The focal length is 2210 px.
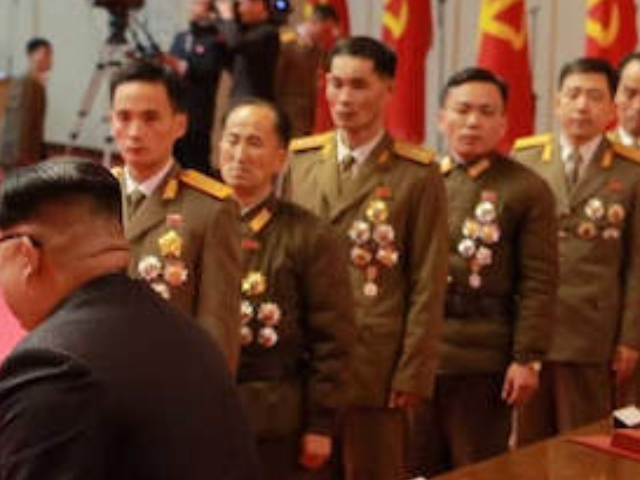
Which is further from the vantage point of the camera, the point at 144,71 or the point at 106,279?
the point at 144,71

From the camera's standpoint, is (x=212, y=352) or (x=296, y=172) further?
(x=296, y=172)

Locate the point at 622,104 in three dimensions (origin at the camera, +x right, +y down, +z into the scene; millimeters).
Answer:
(749, -337, 5614)

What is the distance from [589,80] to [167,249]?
176 cm

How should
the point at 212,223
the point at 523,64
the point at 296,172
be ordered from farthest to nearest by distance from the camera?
the point at 523,64 > the point at 296,172 > the point at 212,223

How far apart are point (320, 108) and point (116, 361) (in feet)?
27.7

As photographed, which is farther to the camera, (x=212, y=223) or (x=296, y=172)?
(x=296, y=172)

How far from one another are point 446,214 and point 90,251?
2.38 metres

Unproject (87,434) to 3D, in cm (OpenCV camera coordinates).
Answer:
(-23, 19, 214)

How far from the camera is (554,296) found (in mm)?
4858

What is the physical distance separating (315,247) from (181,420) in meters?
1.94

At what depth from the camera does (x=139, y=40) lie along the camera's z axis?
42.2ft

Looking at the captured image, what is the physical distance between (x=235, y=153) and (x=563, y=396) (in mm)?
1618

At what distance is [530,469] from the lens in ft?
12.8

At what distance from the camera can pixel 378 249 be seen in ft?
15.0

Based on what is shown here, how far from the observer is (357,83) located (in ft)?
14.8

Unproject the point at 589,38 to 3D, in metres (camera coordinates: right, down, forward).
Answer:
(1.24, -0.93, 10.45)

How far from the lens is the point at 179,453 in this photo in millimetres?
2193

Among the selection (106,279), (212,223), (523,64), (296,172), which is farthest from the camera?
(523,64)

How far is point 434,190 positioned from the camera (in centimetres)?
457

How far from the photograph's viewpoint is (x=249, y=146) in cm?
409

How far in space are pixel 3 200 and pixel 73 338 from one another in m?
0.18

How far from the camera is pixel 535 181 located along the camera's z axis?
16.0 feet
